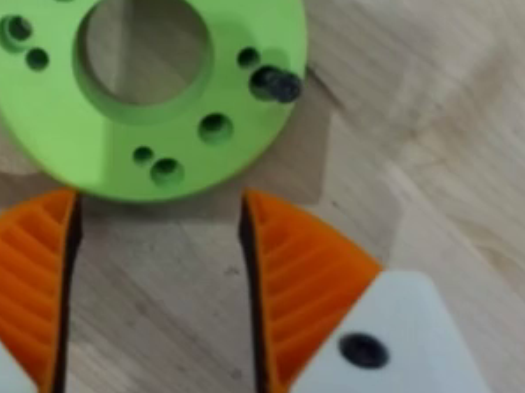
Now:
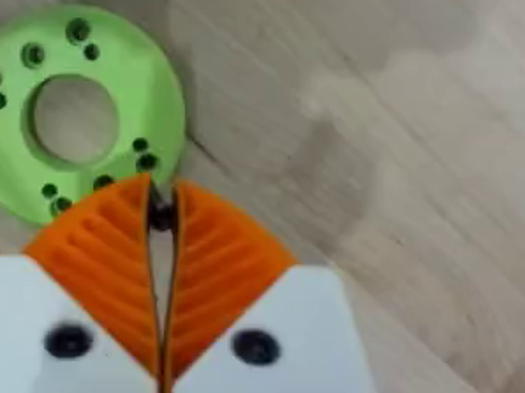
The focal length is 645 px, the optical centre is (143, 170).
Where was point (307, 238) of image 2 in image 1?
[443, 212]
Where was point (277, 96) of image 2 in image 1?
[439, 19]
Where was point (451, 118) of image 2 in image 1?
out of view
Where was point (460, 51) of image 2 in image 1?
out of view
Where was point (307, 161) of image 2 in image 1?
[462, 111]
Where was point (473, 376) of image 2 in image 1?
out of view
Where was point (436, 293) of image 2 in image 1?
out of view
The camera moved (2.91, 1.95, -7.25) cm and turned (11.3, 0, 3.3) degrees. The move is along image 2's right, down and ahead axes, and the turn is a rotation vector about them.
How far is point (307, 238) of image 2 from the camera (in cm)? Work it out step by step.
In image 1: (443, 212)
Lens distortion: small
Without the rotation = (443, 212) rotated by (-11.3, 0, -3.3) degrees = (458, 325)
Parallax in x = 458 - 307 = 151 px
Pixels from centre = 458 - 143 = 315 px
Depth = (focal length * move right - pixels from centre * move ahead) / parallax = (645 * 2.91 - 315 * (-7.25)) / 151 = (1876.95 - (-2283.75)) / 151 = 4160.7 / 151 = 27.6 cm
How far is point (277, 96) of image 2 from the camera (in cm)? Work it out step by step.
In image 1: (439, 19)
Lens distortion: small
Without the rotation = (439, 19) rotated by (-11.3, 0, -3.3) degrees = (425, 133)
Parallax in x = 425 - 277 = 148 px
Pixels from centre = 425 - 143 = 282 px
Depth = (focal length * move right - pixels from centre * move ahead) / parallax = (645 * 2.91 - 282 * (-7.25)) / 148 = (1876.95 - (-2044.5)) / 148 = 3921.45 / 148 = 26.5 cm
